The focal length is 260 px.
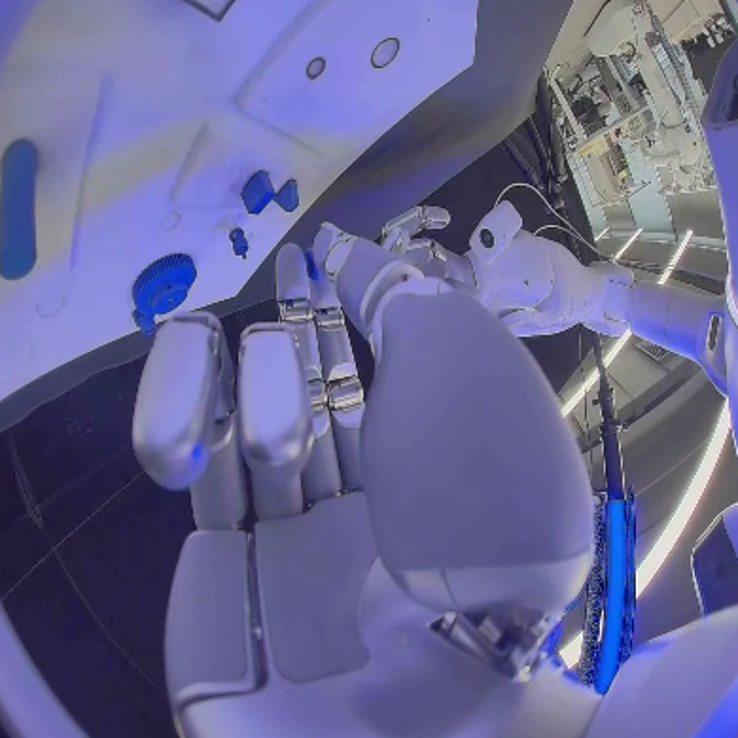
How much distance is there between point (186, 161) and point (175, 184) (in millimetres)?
16

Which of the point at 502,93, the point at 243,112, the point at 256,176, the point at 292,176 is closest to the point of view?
the point at 243,112

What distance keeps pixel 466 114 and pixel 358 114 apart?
0.209m

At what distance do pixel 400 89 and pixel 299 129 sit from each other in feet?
0.297

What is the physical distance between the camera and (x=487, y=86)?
0.699 ft

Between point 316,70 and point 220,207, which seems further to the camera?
point 220,207

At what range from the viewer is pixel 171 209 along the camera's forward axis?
0.127 m

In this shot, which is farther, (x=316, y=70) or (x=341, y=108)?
(x=341, y=108)

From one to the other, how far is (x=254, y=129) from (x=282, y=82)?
0.031 m

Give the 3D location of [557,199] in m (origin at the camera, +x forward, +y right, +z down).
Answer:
(0.477, 0.476, -0.336)

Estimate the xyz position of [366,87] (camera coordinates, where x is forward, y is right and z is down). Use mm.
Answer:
(138, -5, -159)

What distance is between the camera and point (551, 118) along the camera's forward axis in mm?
378

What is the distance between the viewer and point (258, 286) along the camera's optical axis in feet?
1.295

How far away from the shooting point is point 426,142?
0.947 feet

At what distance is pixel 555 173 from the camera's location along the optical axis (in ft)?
1.485

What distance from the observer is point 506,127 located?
39.2cm

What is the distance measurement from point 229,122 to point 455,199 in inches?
22.92

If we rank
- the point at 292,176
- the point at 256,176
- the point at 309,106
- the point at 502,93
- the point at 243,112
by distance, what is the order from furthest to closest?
the point at 502,93
the point at 292,176
the point at 256,176
the point at 309,106
the point at 243,112

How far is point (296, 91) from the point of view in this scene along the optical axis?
0.365ft

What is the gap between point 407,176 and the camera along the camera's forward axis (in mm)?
373

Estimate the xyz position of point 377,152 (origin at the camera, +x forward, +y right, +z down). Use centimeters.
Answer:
(24.5, 0.7, -19.4)

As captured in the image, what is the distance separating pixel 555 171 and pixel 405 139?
49.6 cm

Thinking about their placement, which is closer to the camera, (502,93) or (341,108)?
(341,108)
